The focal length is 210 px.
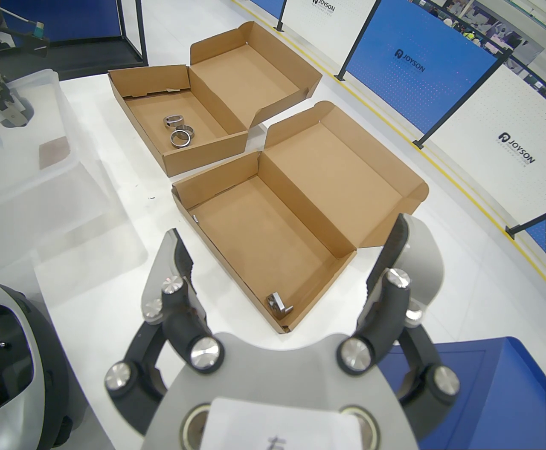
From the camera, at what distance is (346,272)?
457 mm

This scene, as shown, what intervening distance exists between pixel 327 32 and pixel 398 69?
1.177 meters

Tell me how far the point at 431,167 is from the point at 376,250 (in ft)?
7.586

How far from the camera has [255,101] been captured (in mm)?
541

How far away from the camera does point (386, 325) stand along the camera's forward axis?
2.69 inches

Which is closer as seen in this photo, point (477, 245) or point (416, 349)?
point (416, 349)

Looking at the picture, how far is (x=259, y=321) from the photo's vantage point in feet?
1.165

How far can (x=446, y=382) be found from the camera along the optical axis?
0.061 meters

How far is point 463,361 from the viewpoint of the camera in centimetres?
34.1

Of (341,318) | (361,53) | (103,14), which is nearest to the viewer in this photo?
(341,318)

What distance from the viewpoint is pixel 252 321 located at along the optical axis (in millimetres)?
353

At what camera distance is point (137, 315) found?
0.983 ft

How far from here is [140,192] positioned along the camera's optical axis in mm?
407

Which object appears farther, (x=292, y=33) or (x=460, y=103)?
(x=292, y=33)

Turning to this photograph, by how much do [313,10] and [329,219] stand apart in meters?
3.731

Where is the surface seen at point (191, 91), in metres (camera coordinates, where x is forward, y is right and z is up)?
(0.615, -0.281, 0.383)

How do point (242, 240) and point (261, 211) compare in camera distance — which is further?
point (261, 211)

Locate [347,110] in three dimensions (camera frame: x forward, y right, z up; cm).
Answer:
(240.7, 77.8, 123.0)

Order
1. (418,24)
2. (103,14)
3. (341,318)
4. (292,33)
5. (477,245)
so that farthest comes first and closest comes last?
(292,33)
(418,24)
(477,245)
(103,14)
(341,318)

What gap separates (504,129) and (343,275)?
2645 millimetres

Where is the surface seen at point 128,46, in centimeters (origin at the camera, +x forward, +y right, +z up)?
(113.6, -95.1, 102.8)

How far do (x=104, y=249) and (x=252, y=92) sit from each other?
506mm

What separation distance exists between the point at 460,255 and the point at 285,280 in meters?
1.905
